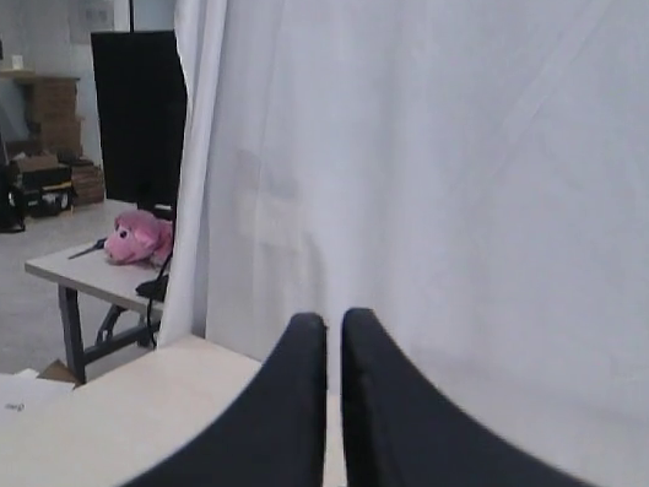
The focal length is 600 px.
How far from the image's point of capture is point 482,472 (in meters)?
0.063

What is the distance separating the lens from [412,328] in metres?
0.870

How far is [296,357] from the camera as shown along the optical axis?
0.312ft

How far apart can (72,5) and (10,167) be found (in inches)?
49.13

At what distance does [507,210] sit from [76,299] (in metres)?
1.100

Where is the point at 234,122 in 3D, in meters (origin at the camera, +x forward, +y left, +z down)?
(0.902, 0.135, -0.183)

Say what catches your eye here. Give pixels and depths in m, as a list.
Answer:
- white curtain [470, 164]: 0.760 m

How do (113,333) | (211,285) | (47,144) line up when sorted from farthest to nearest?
(47,144), (113,333), (211,285)

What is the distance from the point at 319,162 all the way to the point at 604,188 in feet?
1.198

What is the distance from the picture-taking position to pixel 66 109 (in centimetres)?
440.2

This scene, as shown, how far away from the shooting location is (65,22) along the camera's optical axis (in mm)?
4235

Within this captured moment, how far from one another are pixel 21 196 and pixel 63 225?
1.108 ft

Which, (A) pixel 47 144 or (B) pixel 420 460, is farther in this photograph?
(A) pixel 47 144

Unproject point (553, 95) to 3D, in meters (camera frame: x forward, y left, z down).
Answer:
(0.686, -0.259, -0.168)

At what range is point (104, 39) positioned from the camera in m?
1.218

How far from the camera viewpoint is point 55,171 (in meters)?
4.235

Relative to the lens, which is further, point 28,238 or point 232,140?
point 28,238

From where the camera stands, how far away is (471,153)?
75.5cm
